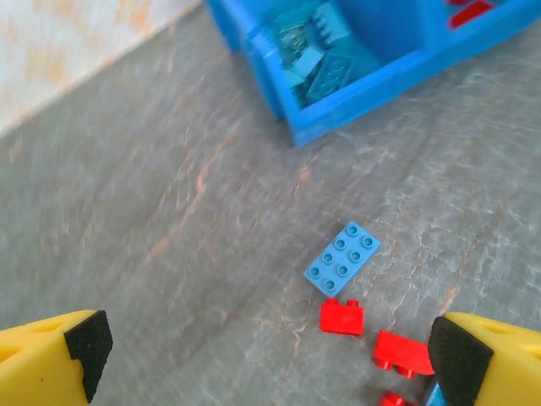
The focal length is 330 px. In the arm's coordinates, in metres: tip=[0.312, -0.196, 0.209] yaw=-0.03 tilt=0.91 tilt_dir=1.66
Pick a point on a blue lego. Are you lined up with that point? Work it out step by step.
Blue lego: pixel (353, 245)
Where the gripper would land if lowered straight down: (312, 351)
Gap right in the image: about 0.041 m
Gap up in the image: about 0.081 m
Image right, in the arm's axes = (cos(yaw), sin(yaw)) = (cos(-0.03), sin(-0.03)) = (1.000, -0.030)
Image up, in the arm's axes = (-sin(yaw), cos(yaw)) = (0.030, 1.000)
Move = gap right * image right + gap up * image up = 0.041 * (1.000, -0.030) + 0.081 * (0.030, 1.000) = (0.043, 0.080) m
Goal = tip + move = (0.312, -0.196) + (0.043, 0.080) = (0.355, -0.116) m
Length of the move = sqrt(0.043^2 + 0.080^2) = 0.091 m
Lined up (within 0.02 m)? 0.091 >= 0.02, so no
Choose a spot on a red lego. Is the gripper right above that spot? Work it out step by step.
Red lego: pixel (339, 319)
Where the gripper would land if lowered straight down: (312, 351)
Gap right in the image: about 0.022 m
Gap up in the image: about 0.022 m
Image right, in the arm's axes = (cos(yaw), sin(yaw)) = (cos(-0.03), sin(-0.03)) = (1.000, -0.030)
Image up, in the arm's axes = (-sin(yaw), cos(yaw)) = (0.030, 1.000)
Move = gap right * image right + gap up * image up = 0.022 * (1.000, -0.030) + 0.022 * (0.030, 1.000) = (0.023, 0.021) m
Goal = tip + move = (0.312, -0.196) + (0.023, 0.021) = (0.335, -0.175) m
Length of the move = sqrt(0.023^2 + 0.021^2) = 0.031 m
Lined up (within 0.02 m)? 0.031 >= 0.02, so no
